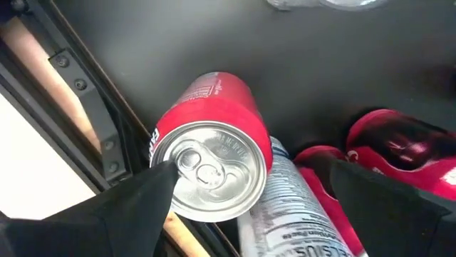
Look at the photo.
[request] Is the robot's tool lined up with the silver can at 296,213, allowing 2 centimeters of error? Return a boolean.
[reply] false
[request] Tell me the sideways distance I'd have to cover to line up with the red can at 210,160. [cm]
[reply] left: 1.9 centimeters
